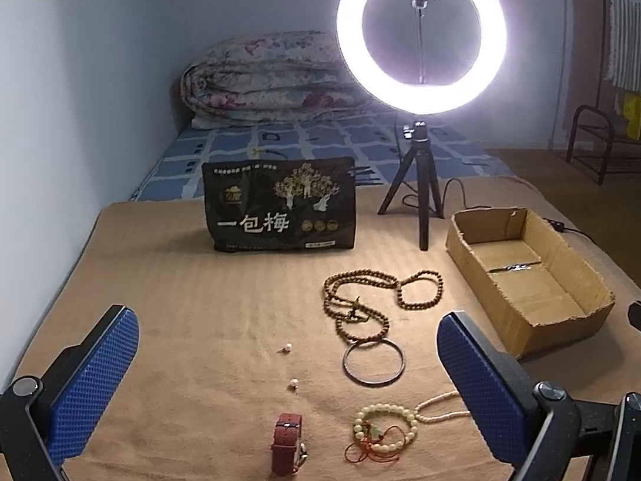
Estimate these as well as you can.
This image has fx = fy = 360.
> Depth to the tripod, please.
464 mm.
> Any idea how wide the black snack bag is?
145 mm.
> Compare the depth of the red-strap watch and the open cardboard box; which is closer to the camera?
The red-strap watch.
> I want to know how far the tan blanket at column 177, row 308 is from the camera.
469 mm.
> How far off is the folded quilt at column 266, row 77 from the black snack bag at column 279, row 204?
805 mm.
